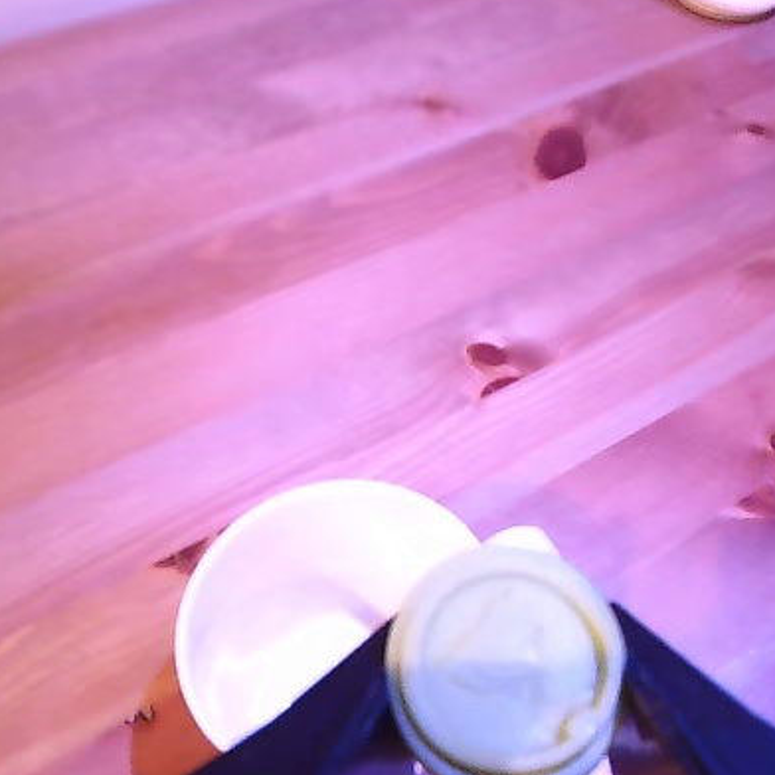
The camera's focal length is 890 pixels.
### What depth does the camera see the cup at (307, 596) at?
286 mm

### Any desk in view?
Yes

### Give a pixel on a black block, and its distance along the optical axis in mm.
No black block in this image

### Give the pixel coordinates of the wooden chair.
Wooden chair not visible

### Is a capsule in the frame?
Yes

